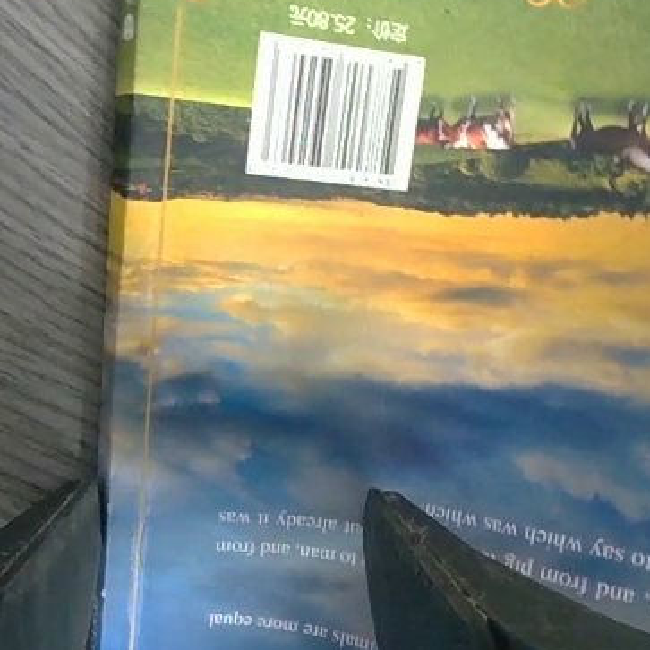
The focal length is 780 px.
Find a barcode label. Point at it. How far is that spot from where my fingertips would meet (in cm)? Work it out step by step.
Where the fingertips would meet: at (226, 500), depth ≈ 14.9 cm
Barcode label: at (335, 90), depth ≈ 13.7 cm
Ahead = object depth − fingertip depth = 13.7 − 14.9 = -1.2 cm
Right of the fingertips ≈ 2.0 cm
Down from the fingertips ≈ -7.4 cm
Straight-line distance = √(ahead² + right² + down²) = √((-1.2)² + 2.0² + (-7.4)²) = 7.8 cm
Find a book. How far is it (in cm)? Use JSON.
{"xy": [557, 228], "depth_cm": 14.6}
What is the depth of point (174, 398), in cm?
14.6
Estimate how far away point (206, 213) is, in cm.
13.7
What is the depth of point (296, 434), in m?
0.150
